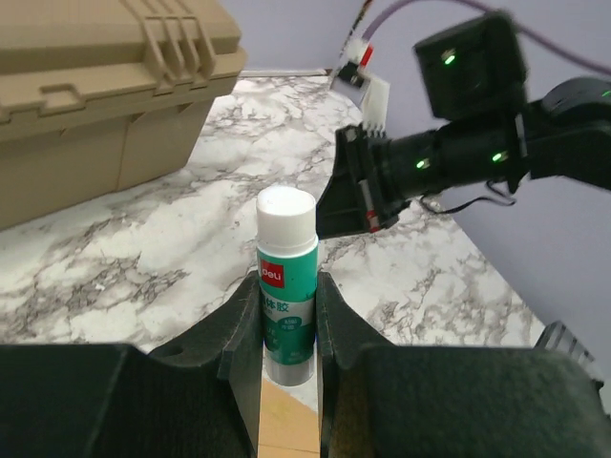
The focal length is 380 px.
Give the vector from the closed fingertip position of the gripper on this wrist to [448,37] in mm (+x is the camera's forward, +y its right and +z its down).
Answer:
(115, 106, -158)

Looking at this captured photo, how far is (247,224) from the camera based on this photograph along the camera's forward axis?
1.685ft

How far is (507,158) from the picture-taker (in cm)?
29.0

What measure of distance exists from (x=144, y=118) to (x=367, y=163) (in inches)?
8.70

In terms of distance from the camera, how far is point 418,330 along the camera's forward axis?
0.552 metres

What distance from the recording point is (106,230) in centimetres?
41.3

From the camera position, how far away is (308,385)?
422 millimetres

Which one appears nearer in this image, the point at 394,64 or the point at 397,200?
the point at 397,200

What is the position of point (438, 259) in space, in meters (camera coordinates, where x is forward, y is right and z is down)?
(0.677, 0.235, 0.046)

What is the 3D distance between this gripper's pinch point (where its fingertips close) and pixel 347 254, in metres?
0.428

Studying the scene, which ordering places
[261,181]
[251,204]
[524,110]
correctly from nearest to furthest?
[524,110]
[251,204]
[261,181]

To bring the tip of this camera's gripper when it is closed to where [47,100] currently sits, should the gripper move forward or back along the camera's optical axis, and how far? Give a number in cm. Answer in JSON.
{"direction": "forward", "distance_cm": 10.2}

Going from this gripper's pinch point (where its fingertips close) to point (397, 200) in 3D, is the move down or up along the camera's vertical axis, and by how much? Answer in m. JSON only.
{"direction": "up", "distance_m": 0.049}

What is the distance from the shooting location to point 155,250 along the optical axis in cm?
42.7

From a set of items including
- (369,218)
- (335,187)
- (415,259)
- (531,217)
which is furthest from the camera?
(531,217)

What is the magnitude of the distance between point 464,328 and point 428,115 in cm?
44.0

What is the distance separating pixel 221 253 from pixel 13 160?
9.01 inches

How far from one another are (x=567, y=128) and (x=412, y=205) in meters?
0.479

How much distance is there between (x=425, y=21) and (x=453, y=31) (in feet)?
1.851

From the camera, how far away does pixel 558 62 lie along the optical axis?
60.9cm

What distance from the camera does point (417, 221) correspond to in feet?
2.334

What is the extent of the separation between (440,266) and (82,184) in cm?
55.9

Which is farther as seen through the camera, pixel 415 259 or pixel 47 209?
pixel 415 259

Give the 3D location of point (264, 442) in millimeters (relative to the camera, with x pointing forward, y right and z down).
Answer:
(366, -43, 205)

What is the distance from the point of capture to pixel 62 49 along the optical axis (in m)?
0.255

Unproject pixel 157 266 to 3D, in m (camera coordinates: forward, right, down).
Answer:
(0.418, -0.170, 0.037)

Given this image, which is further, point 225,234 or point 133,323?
point 225,234
